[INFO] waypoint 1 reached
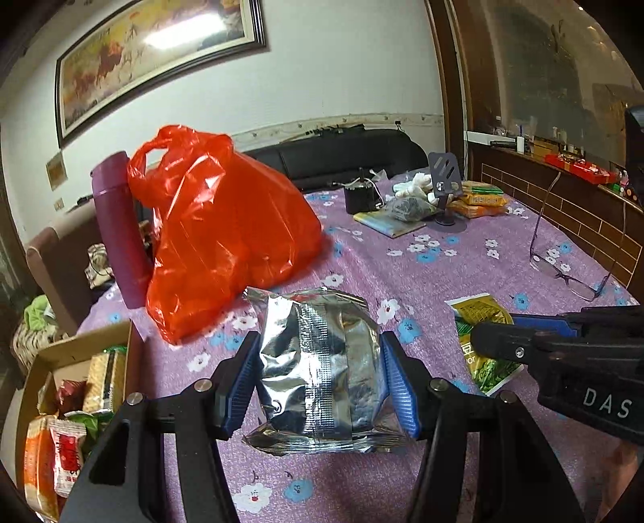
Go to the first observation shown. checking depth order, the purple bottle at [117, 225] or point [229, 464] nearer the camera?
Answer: point [229, 464]
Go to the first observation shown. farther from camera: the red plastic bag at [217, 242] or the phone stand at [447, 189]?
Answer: phone stand
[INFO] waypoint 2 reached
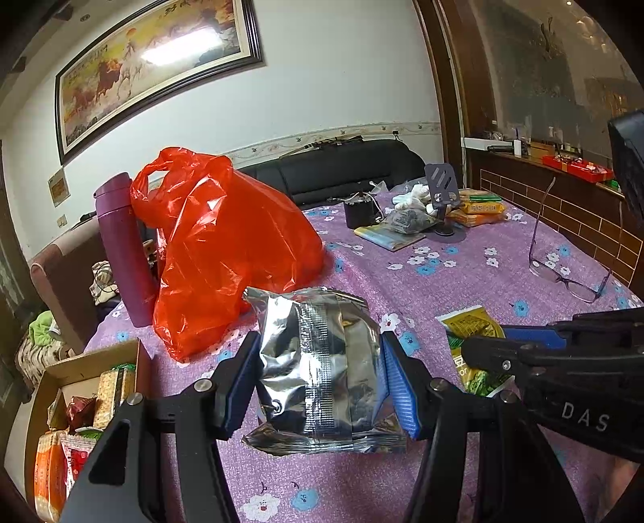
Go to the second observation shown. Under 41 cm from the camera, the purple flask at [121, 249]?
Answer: yes
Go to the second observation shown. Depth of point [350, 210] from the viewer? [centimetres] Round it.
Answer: 46
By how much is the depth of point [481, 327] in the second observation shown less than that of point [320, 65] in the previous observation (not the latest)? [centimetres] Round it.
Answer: 106
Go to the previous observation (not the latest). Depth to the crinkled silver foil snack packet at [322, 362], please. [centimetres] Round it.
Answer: 10
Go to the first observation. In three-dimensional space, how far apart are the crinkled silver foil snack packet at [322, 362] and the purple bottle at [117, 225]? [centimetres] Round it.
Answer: 33
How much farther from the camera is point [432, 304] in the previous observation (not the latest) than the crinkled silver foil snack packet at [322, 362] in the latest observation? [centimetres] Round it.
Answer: 14
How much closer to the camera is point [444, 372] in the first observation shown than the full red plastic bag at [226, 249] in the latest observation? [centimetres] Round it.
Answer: 8
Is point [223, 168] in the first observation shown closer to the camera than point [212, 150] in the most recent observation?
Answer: yes
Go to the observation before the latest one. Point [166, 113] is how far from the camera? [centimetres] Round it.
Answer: 118
